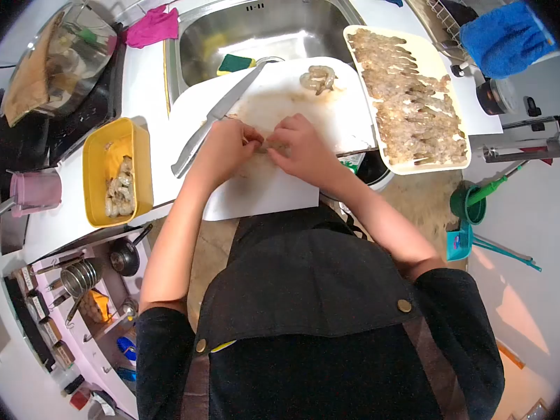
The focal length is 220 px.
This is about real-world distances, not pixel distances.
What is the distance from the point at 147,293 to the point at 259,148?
0.920 feet

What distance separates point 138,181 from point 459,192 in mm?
1937

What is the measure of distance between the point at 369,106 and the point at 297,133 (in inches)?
6.87

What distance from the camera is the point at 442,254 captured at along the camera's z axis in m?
1.28

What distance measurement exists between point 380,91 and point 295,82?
166 millimetres

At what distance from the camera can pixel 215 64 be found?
0.50 metres

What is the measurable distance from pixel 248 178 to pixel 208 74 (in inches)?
15.68

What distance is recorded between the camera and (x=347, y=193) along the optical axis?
0.30 meters

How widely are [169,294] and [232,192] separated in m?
0.19

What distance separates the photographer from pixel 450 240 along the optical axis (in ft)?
4.18

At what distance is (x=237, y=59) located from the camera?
499 millimetres

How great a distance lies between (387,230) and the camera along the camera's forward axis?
0.29 metres

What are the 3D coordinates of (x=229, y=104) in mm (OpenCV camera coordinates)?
(-88, -187, 340)

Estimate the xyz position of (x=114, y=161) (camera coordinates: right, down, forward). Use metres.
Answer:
(-0.363, -0.114, 0.361)

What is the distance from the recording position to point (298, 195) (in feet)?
1.16

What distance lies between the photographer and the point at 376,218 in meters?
0.29

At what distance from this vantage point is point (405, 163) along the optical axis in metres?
0.35

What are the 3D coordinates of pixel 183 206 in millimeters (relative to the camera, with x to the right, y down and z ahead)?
(-121, -6, 253)
